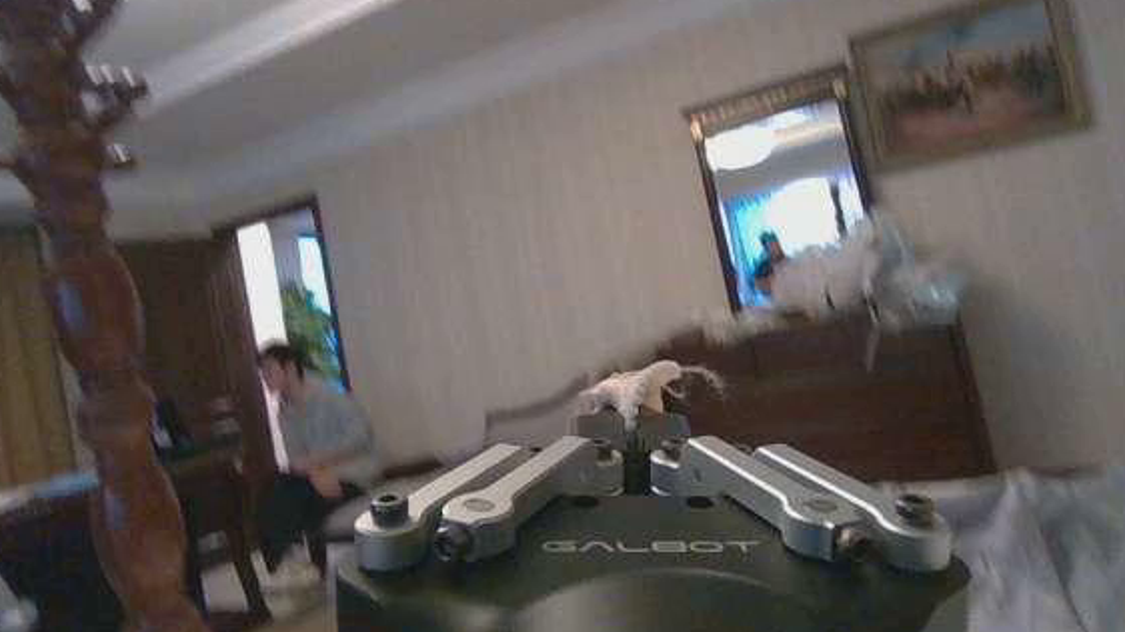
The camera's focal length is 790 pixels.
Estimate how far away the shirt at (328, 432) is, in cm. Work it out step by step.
Real span: about 54.1 cm
Edge pixels: (281, 408), (377, 458)
Span in pixels = sqrt((377 - 281)^2 + (458 - 408)^2) = 108 px
Depth = focal length * real span / span in pixels = 790 * 54.1 / 108 = 395.7 cm
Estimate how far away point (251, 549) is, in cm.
352.7
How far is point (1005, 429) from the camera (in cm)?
316.2
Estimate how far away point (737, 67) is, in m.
3.629
